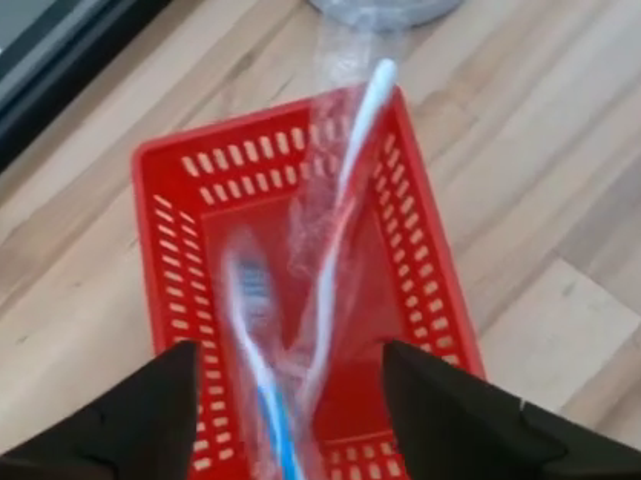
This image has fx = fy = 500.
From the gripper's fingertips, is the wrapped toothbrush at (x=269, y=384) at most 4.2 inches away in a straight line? Yes
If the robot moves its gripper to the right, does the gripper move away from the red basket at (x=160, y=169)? Yes
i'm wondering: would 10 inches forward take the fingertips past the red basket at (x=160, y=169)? Yes
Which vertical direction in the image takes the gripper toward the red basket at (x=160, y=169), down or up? up
